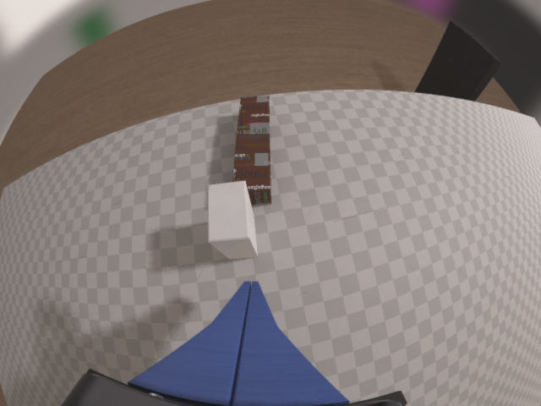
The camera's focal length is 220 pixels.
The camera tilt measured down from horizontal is 67°.
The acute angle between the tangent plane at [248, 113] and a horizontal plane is 0°.
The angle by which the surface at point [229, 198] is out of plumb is 90°.
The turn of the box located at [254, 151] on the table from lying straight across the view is 89°.
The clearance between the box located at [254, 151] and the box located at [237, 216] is 0.4 in.
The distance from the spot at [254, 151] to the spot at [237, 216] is 3.1 in.
